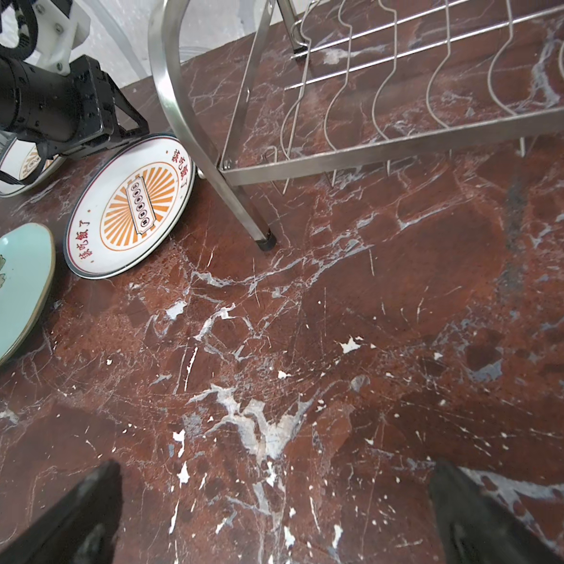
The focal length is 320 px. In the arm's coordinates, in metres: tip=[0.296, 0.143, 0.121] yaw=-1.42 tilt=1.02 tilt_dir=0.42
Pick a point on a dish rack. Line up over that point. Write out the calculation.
Dish rack: pixel (221, 166)
Where the gripper would land: (353, 477)
Error right in the picture ≈ -0.047 m
Error up in the picture ≈ 0.162 m
Picture right, in the arm's axes = (cos(yaw), sin(yaw)) = (cos(-1.42), sin(-1.42)) = (0.150, -0.989)
Picture up, in the arm's axes = (-sin(yaw), cos(yaw)) = (0.989, 0.150)
Move = error right × picture right + error up × picture up = -0.047 × (0.150, -0.989) + 0.162 × (0.989, 0.150) = (0.153, 0.071) m
New position = tip + move = (0.296, 0.143) + (0.153, 0.071) = (0.449, 0.214) m
Distance to move = √(0.153² + 0.071²) = 0.169 m
Lined up to begin with (within 0.02 m)? 0.169 ≥ 0.02, so no
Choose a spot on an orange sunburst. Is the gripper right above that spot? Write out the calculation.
Orange sunburst: pixel (119, 234)
Where the gripper would land: (353, 477)
Error right in the picture ≈ -0.232 m
Error up in the picture ≈ 0.220 m
Picture right, in the arm's axes = (cos(yaw), sin(yaw)) = (cos(-1.42), sin(-1.42)) = (0.150, -0.989)
Picture up, in the arm's axes = (-sin(yaw), cos(yaw)) = (0.989, 0.150)
Move = error right × picture right + error up × picture up = -0.232 × (0.150, -0.989) + 0.220 × (0.989, 0.150) = (0.183, 0.262) m
New position = tip + move = (0.296, 0.143) + (0.183, 0.262) = (0.479, 0.405) m
Distance to move = √(0.183² + 0.262²) = 0.320 m
Lined up (within 0.02 m)? 0.320 ≥ 0.02, so no
